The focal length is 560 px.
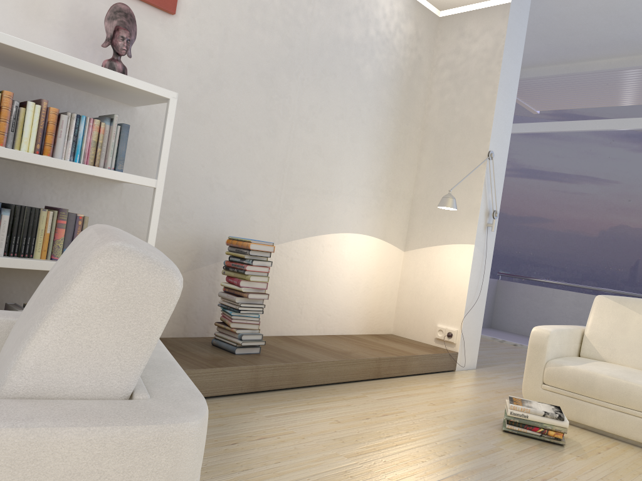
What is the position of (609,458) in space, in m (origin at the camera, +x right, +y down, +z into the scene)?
(1.52, 1.15, 2.94)

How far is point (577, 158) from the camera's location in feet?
35.7

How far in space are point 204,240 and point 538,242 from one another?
8825 millimetres

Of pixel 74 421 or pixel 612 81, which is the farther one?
pixel 612 81

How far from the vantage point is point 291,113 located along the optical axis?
405cm

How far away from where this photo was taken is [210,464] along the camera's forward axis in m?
2.11

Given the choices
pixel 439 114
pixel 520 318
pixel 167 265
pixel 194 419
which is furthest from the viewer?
pixel 520 318

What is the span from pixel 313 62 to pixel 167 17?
3.97 feet

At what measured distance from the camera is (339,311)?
15.3 ft

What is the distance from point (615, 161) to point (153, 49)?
1012cm

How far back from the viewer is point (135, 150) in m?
3.24

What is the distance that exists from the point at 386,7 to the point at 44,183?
3.15m

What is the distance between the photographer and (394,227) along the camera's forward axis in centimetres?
507

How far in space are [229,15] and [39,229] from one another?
6.21ft

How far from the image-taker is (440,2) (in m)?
5.06

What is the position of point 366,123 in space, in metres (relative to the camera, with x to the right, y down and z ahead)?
(0.38, -0.98, 4.65)

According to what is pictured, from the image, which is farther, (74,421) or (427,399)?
(427,399)

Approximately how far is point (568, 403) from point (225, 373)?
217 centimetres

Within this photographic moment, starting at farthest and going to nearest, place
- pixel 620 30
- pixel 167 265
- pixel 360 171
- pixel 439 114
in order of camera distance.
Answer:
pixel 620 30 → pixel 439 114 → pixel 360 171 → pixel 167 265

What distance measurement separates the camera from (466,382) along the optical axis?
14.2 feet

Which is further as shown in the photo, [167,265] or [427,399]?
[427,399]

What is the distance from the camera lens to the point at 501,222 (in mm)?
10953

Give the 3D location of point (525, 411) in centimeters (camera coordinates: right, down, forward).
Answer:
(114, 95, 310)
